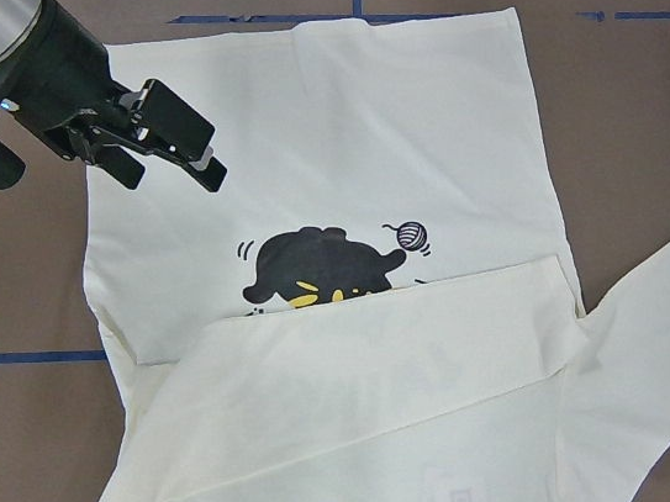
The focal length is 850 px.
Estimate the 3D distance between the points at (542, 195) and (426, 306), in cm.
18.0
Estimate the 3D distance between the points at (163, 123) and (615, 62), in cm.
60.4
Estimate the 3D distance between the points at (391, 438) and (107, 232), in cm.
35.7
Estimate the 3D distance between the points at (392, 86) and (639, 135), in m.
0.28
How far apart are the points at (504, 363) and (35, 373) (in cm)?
44.9
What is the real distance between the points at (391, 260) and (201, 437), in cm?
25.0
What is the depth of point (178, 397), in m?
0.77
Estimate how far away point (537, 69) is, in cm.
97.9
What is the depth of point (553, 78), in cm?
97.5
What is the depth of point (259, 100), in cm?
94.0
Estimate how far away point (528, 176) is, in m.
0.92
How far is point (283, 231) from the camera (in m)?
0.87
